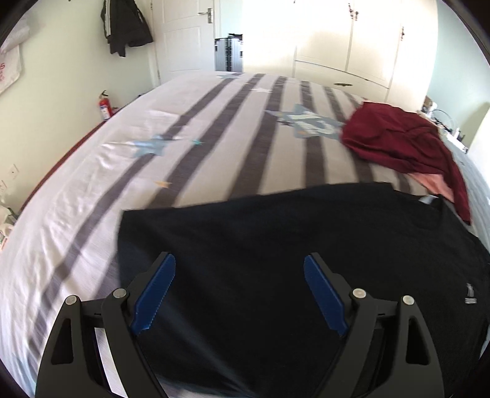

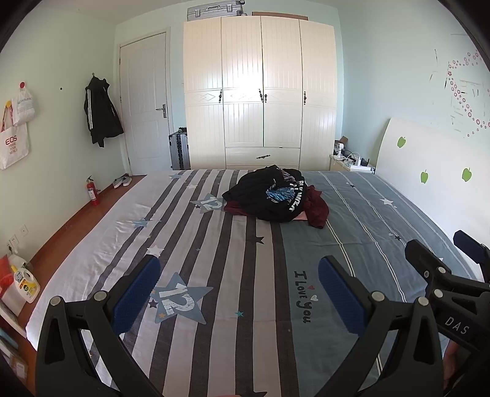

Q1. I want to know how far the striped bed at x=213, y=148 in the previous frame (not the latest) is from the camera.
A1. approx. 31.0 cm

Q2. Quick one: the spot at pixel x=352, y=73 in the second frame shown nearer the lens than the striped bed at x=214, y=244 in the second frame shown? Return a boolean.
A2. false

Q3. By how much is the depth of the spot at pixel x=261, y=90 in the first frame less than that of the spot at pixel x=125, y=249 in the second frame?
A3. 10.8 cm

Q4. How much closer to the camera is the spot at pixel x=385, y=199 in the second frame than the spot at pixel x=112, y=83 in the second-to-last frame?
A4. 40.0 cm

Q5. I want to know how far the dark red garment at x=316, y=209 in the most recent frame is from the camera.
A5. approx. 83.7 cm

